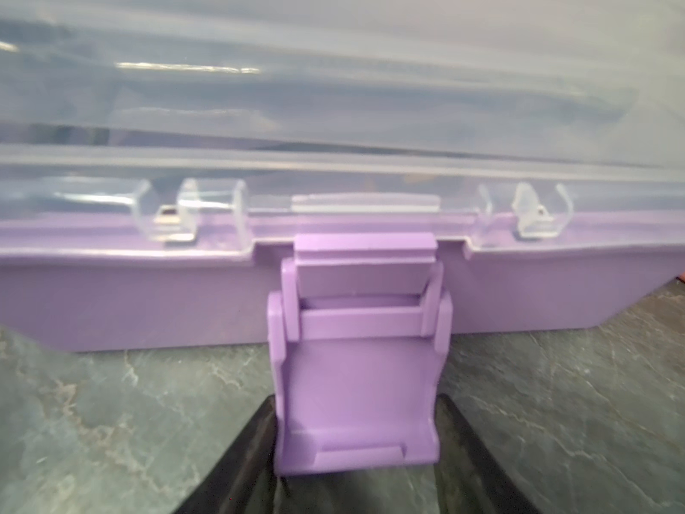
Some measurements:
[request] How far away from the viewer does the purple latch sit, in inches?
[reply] 3.0 inches
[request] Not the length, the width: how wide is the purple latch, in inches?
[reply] 1.9 inches
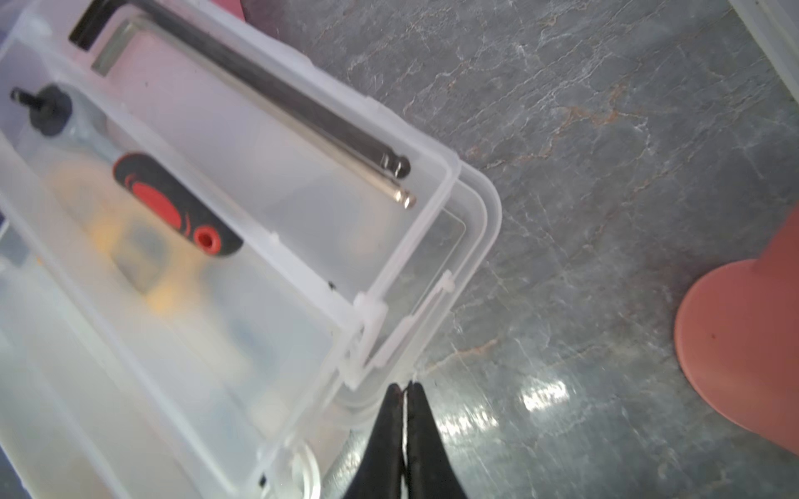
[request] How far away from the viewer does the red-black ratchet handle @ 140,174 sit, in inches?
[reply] 4.3 inches
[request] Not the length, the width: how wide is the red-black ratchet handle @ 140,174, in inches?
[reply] 0.6 inches
